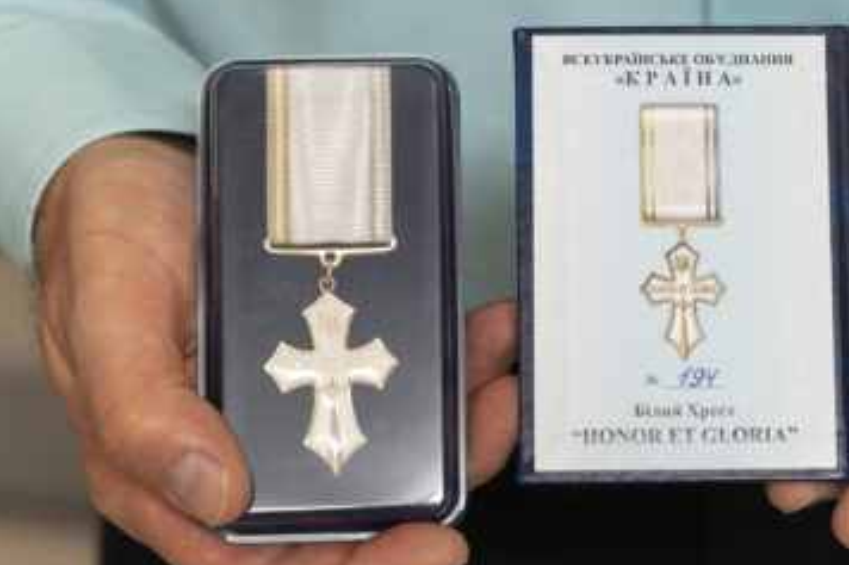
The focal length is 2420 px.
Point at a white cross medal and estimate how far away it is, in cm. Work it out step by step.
Position in the image: (330, 232)
Endpoints: (325, 65), (335, 470)
Span in the image = √((335 - 325)² + (470 - 65)²) = 405 px
Actual span ≈ 9.7 cm
Depth = focal length · actual span / span in the image = 2420 · 9.7 / 405 = 58.0 cm
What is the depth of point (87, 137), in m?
0.580
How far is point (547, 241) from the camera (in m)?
0.579
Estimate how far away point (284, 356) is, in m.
0.574
